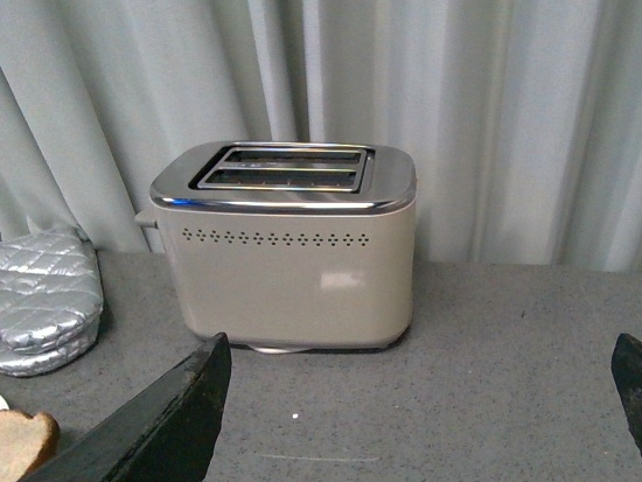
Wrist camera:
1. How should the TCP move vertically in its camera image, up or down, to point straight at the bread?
down
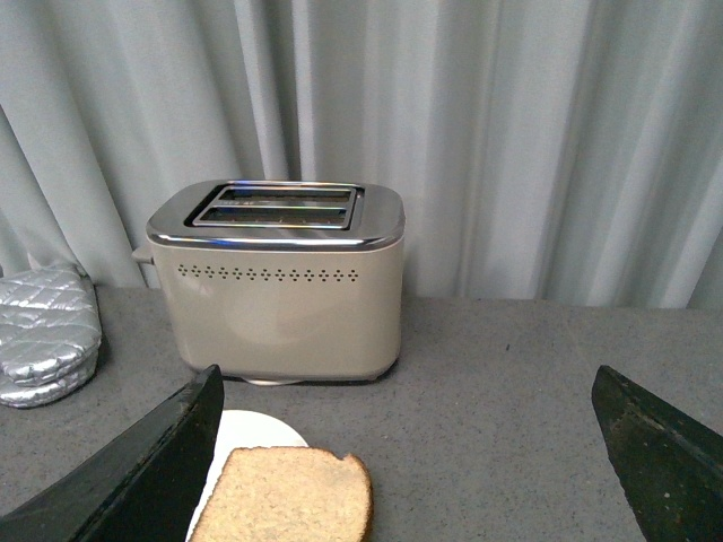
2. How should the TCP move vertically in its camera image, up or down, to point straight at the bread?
down
